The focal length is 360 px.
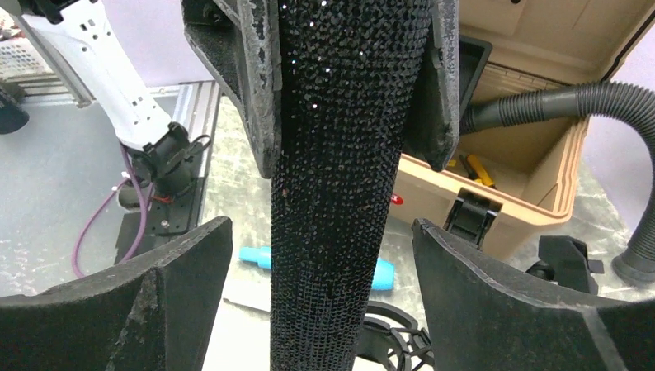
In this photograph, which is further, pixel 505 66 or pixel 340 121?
pixel 505 66

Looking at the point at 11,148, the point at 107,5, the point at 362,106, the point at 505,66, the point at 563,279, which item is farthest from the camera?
the point at 11,148

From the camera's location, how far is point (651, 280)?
0.503m

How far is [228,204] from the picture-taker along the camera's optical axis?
0.632m

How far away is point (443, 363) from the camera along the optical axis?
10.7 centimetres

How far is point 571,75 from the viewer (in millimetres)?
500

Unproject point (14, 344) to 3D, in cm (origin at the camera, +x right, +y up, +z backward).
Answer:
(-4.6, -2.3, -5.4)

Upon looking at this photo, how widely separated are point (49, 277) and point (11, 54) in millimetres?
581

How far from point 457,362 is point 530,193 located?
54.1 cm

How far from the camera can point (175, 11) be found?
2.275 feet

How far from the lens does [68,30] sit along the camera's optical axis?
37.6 centimetres

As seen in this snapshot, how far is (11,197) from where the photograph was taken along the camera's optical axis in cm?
65.4

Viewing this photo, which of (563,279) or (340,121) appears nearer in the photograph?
(340,121)

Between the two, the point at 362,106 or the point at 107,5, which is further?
the point at 107,5

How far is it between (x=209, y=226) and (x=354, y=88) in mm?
77

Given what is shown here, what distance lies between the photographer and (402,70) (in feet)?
0.272

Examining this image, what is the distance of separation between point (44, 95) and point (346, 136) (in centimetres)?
99.9

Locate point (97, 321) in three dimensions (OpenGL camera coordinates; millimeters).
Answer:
(-43, -25, -68)

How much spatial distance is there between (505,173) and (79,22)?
65.1cm

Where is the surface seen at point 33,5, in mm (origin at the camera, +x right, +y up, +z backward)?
(-284, 174, -346)

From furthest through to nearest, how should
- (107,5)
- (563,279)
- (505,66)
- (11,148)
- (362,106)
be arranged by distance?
(11,148)
(107,5)
(505,66)
(563,279)
(362,106)

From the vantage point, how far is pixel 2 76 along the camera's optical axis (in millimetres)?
853

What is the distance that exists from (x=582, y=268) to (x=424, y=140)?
289 millimetres
